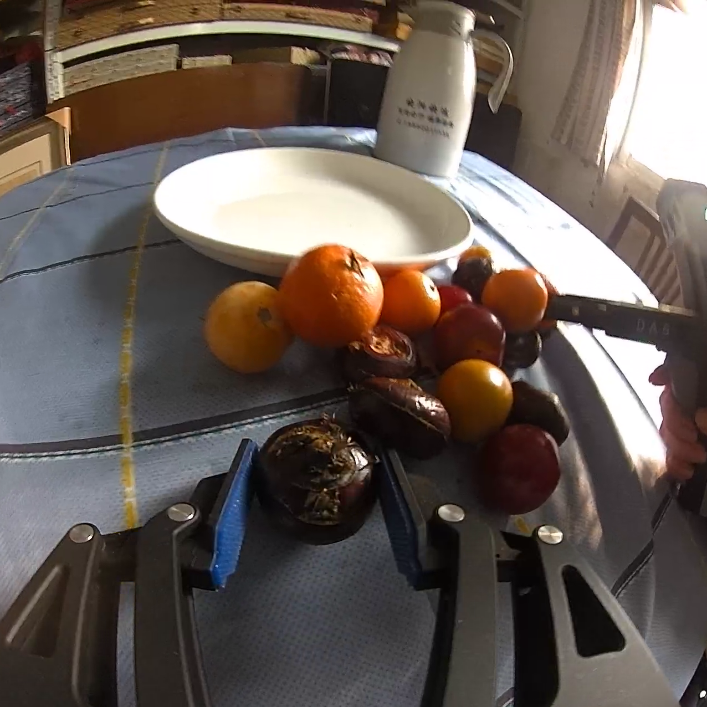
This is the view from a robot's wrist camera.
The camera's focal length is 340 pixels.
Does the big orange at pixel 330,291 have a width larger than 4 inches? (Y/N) N.
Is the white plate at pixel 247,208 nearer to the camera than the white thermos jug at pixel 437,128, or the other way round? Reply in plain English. Comparing how far the white thermos jug at pixel 437,128 and the white plate at pixel 247,208 are from the camera, the nearer is the white plate.
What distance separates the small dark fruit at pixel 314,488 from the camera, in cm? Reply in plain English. Looking through the camera, the small dark fruit at pixel 314,488 is about 9.5 centimetres away.
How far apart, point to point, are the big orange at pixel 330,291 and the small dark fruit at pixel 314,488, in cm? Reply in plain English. In the real scene, the big orange at pixel 330,291 and the small dark fruit at pixel 314,488 are separated by 7.3 centimetres, point to point.
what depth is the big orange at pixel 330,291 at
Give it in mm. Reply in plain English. Looking through the camera, the big orange at pixel 330,291 is about 129 millimetres away.
